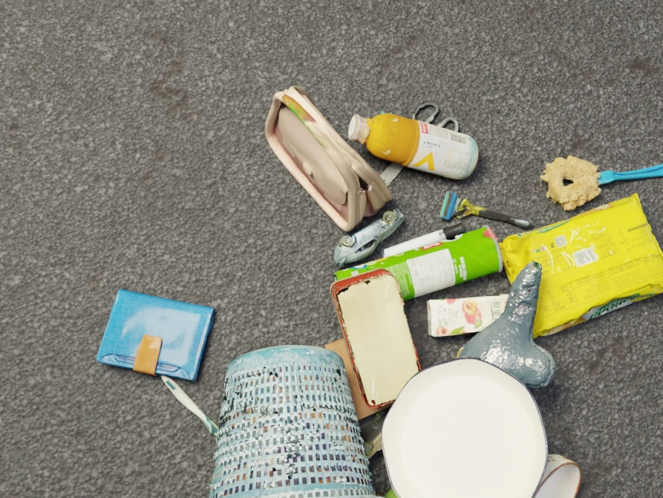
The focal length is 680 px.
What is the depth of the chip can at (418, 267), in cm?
96.4
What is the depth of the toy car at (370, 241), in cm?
97.4
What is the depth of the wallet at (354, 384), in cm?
95.3
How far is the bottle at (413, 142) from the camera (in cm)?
97.8
